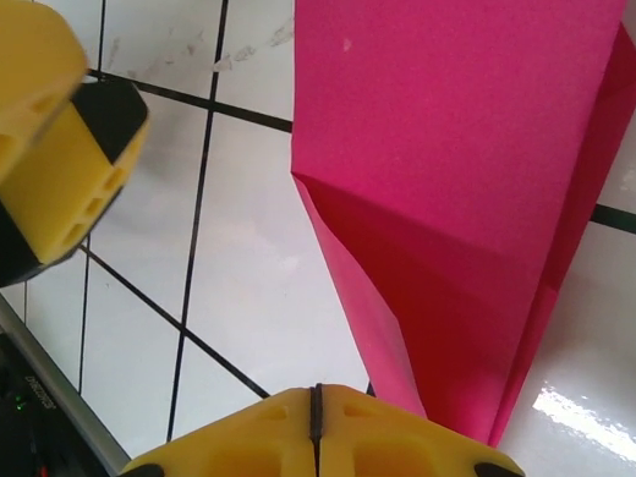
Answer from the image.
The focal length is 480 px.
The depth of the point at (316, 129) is 0.150 m.
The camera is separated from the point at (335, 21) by 0.139 m.
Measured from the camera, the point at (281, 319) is 0.175 m away.
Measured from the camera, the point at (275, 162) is 0.169 m away.
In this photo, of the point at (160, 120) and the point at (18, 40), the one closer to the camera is the point at (18, 40).
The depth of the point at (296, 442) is 0.069 m.
